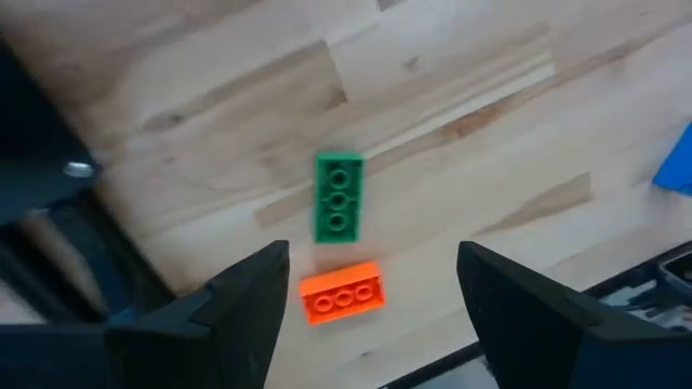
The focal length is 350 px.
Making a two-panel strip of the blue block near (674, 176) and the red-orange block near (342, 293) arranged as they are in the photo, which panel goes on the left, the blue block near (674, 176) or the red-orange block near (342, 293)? the red-orange block
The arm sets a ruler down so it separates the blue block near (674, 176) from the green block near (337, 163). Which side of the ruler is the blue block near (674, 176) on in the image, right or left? right
